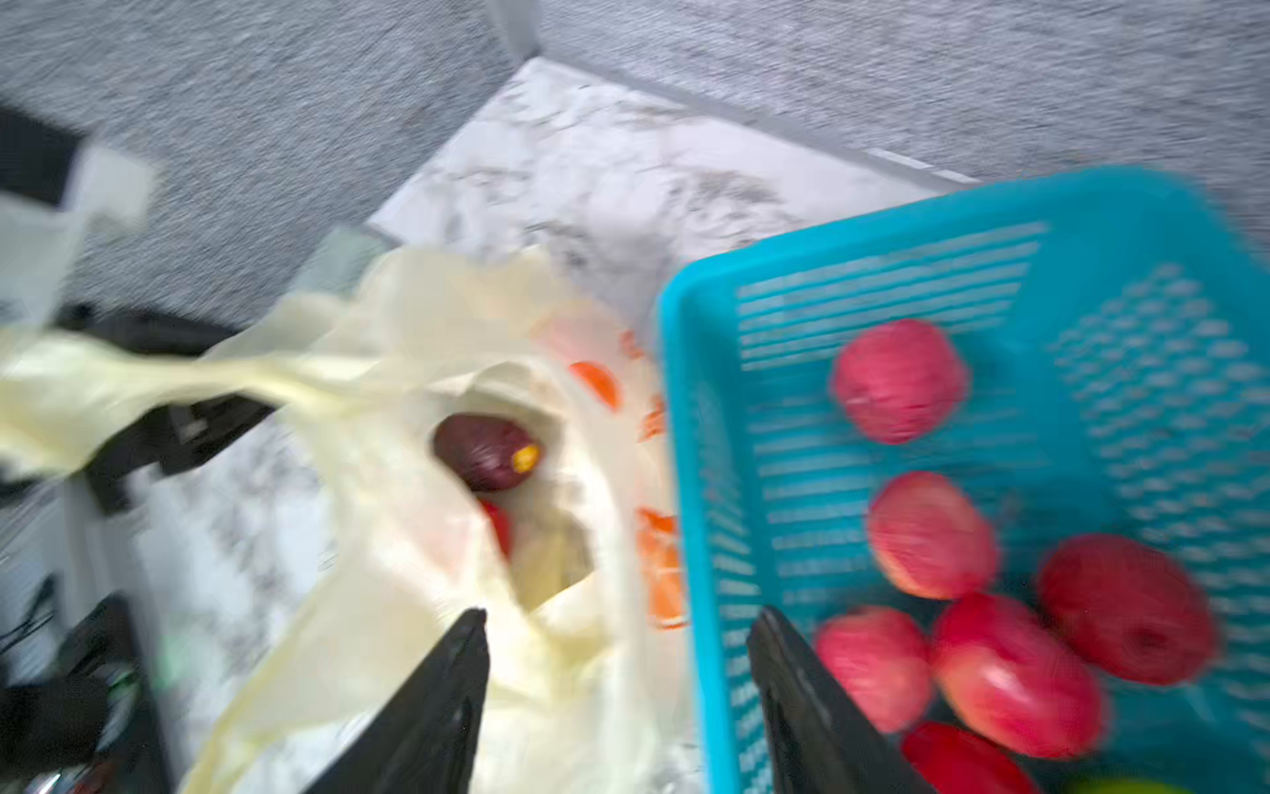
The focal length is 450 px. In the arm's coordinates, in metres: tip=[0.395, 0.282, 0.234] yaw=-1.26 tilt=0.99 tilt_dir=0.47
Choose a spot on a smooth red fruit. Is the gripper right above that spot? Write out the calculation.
Smooth red fruit: at (901, 376)
Spot straight below the gripper: (685, 649)
Offset right in the picture ≈ 0.126 m
Offset up in the picture ≈ 0.129 m
Picture right, in the arm's axes = (cos(yaw), sin(yaw)) = (cos(-1.26), sin(-1.26)) = (0.306, -0.952)
Picture up, in the arm's axes = (-sin(yaw), cos(yaw)) = (0.952, 0.306)
Move = offset right × picture right + offset up × picture up = 0.126 × (0.306, -0.952) + 0.129 × (0.952, 0.306) = (0.161, -0.080) m
New position = tip + move = (0.395, 0.282) + (0.161, -0.080) = (0.556, 0.202) m
Distance to move = √(0.161² + (-0.080)²) = 0.180 m
Lined up (within 0.02 m)? 0.180 ≥ 0.02, so no
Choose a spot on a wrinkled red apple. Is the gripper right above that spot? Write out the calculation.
Wrinkled red apple: at (1016, 685)
Spot straight below the gripper: (685, 649)
Offset right in the picture ≈ 0.137 m
Offset up in the picture ≈ -0.011 m
Picture right, in the arm's axes = (cos(yaw), sin(yaw)) = (cos(-1.26), sin(-1.26)) = (0.306, -0.952)
Picture up, in the arm's axes = (-sin(yaw), cos(yaw)) = (0.952, 0.306)
Move = offset right × picture right + offset up × picture up = 0.137 × (0.306, -0.952) + (-0.011) × (0.952, 0.306) = (0.031, -0.134) m
New position = tip + move = (0.395, 0.282) + (0.031, -0.134) = (0.426, 0.148) m
Distance to move = √(0.031² + (-0.134)²) = 0.138 m
Lined up (within 0.02 m)? 0.138 ≥ 0.02, so no
